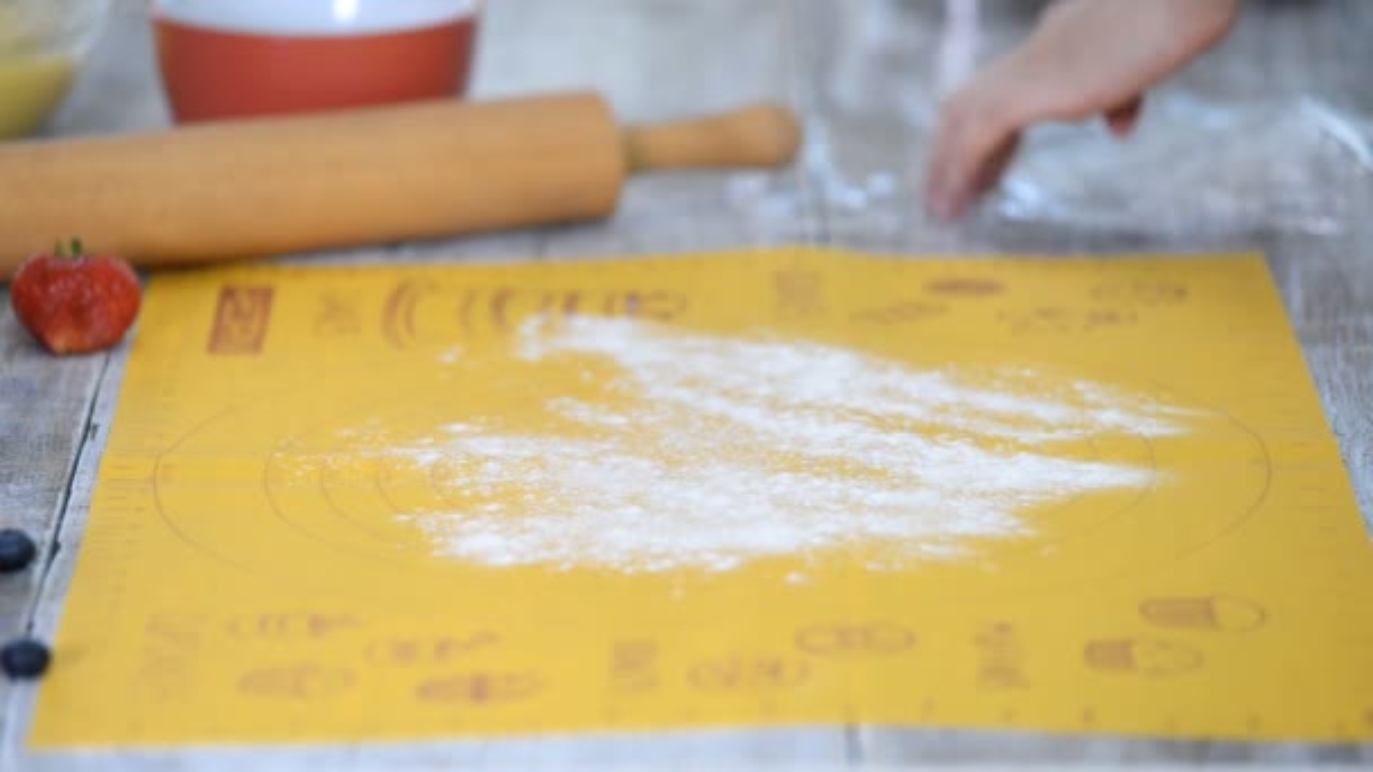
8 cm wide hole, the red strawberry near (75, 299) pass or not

yes

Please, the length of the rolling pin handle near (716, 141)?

6.1 cm

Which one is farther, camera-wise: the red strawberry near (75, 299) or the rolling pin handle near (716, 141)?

the rolling pin handle

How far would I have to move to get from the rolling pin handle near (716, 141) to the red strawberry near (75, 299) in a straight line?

24.4 cm

